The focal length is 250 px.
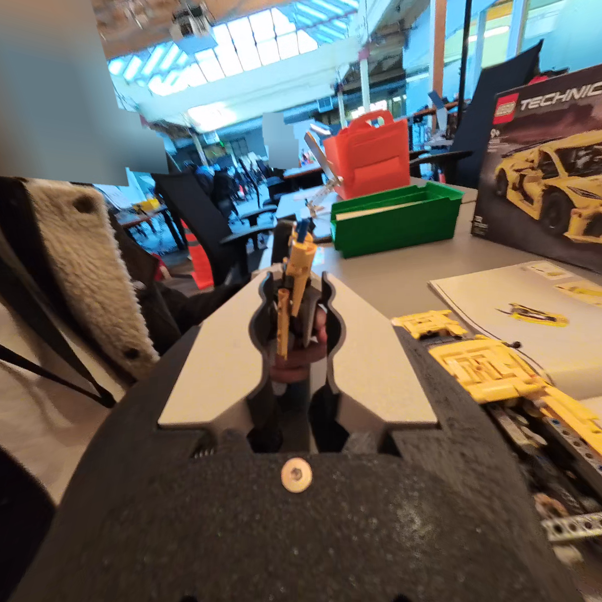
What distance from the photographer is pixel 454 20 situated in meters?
4.613

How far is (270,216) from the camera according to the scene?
2.487m

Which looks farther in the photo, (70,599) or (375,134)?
(375,134)

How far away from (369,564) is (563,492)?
8.77 inches

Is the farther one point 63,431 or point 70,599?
point 63,431

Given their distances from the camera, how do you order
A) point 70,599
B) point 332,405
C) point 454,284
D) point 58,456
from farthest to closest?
point 454,284 → point 58,456 → point 332,405 → point 70,599

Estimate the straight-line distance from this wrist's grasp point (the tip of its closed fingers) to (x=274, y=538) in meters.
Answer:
0.123

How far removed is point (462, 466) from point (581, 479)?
215 mm

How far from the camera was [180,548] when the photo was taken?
0.134ft

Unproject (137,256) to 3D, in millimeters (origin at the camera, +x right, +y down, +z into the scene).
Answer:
(-214, -58, 330)

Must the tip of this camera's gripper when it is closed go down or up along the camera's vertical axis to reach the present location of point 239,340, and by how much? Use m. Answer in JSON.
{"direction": "down", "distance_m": 0.029}

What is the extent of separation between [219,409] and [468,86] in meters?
7.167

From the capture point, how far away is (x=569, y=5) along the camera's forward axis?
3410 millimetres

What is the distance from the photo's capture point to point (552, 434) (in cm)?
18.8

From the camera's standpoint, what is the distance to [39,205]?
0.695ft

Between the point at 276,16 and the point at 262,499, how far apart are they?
7.119 metres

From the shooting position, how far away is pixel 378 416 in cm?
6.4

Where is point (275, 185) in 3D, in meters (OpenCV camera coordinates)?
(-0.332, -1.507, 3.285)

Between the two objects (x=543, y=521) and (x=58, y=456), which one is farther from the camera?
(x=58, y=456)

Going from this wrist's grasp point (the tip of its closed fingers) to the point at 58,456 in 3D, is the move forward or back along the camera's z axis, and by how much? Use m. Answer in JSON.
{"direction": "forward", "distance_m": 0.057}

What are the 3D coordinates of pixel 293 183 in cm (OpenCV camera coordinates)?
(-10.4, -152.4, 327.9)

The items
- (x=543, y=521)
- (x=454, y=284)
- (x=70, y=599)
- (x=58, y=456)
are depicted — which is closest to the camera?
(x=70, y=599)

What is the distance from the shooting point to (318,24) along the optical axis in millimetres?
4958

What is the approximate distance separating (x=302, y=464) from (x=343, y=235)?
593mm

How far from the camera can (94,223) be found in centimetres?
24.3

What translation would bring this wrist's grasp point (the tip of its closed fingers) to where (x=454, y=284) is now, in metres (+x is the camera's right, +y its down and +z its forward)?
(0.264, -0.013, 0.282)

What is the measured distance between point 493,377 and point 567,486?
76mm
